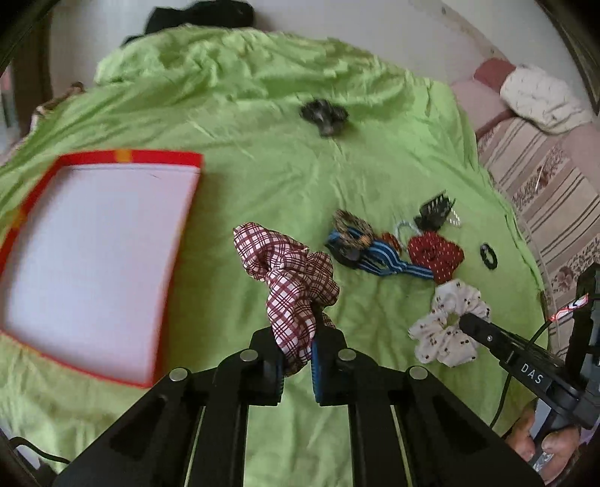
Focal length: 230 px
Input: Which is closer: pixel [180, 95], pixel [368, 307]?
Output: Pixel [368, 307] is closer.
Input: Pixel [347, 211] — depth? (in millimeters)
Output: Maybe 269mm.
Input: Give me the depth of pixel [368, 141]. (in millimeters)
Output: That's 445mm.
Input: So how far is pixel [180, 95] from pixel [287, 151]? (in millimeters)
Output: Straight line: 301mm.
